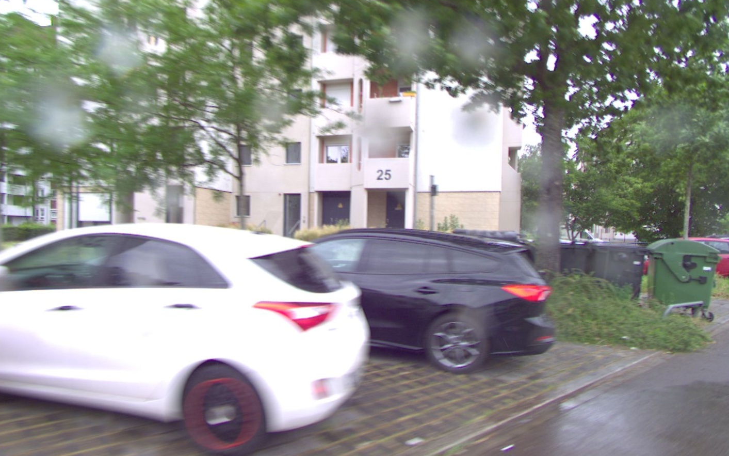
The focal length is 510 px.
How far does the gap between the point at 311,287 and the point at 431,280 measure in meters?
2.36

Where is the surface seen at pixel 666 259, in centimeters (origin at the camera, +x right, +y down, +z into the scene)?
(559, 57, 1020)

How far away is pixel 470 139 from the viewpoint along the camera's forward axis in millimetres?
24333

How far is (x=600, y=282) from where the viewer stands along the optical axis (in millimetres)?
8980

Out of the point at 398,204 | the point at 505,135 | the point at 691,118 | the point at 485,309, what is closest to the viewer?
the point at 485,309

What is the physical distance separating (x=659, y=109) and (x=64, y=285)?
12959 millimetres

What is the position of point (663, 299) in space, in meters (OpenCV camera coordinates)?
(4.90, 1.14, 9.02)

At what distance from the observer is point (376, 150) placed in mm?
25382

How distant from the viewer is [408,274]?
18.9 ft

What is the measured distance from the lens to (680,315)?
30.7 feet

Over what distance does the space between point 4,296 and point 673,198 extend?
38.7m

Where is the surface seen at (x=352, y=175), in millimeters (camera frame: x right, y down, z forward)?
(-654, -2447, 24897)

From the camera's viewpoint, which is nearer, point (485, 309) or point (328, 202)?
point (485, 309)

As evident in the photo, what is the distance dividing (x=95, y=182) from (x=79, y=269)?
10063 millimetres

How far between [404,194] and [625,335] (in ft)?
58.8

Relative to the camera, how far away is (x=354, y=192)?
24485mm

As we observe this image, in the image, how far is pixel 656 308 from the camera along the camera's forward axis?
851cm

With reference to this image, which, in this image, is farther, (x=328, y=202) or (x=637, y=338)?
(x=328, y=202)

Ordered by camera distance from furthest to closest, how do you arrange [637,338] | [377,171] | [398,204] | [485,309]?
[398,204] → [377,171] → [637,338] → [485,309]

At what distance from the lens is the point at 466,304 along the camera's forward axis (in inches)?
220

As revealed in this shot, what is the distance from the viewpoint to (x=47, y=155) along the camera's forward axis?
1079 centimetres

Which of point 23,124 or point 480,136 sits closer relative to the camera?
point 23,124

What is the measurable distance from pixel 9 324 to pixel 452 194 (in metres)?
22.1
